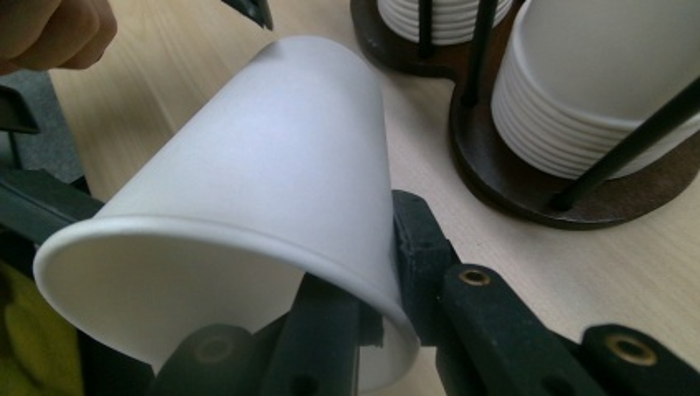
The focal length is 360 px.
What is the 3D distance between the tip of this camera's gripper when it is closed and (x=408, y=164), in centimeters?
7.7

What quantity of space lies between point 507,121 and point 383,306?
123 mm

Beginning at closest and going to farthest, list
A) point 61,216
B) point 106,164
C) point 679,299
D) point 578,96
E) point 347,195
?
point 347,195 < point 61,216 < point 578,96 < point 679,299 < point 106,164

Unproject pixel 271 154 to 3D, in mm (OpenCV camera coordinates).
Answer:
(-14, -8, 63)

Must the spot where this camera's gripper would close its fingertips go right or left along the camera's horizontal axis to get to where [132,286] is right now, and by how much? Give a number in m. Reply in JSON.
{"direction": "left", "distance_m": 0.059}

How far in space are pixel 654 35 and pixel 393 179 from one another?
111 millimetres

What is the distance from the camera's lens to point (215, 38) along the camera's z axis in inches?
9.40

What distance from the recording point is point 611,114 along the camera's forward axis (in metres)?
0.114

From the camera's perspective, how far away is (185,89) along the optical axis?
0.746 ft

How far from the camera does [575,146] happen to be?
0.433ft

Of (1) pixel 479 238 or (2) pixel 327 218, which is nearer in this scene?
(2) pixel 327 218

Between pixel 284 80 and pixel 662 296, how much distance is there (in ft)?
0.550

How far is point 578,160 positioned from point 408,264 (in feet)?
0.353

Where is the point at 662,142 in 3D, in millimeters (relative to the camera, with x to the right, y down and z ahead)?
(107, -19, 122)

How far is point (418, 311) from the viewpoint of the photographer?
0.070 metres

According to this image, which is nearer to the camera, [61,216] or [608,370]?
[608,370]

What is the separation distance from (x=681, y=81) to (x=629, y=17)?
1.01 inches

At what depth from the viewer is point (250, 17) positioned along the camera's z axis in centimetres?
10.4

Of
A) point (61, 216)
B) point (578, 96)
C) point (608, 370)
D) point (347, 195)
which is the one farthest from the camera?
point (578, 96)

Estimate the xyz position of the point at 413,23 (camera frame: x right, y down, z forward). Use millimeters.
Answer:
(33, -89, 183)

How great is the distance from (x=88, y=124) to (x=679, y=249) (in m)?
0.326

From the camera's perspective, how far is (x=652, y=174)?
149 millimetres

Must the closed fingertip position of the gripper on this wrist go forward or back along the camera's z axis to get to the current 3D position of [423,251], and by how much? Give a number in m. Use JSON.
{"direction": "back", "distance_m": 0.044}

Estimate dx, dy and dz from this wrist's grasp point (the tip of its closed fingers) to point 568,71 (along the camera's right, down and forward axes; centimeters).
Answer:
(6.1, -4.6, 0.0)

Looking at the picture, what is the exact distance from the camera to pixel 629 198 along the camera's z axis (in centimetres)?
14.7

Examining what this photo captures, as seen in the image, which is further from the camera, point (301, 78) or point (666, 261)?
point (666, 261)

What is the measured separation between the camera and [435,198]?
17.3 centimetres
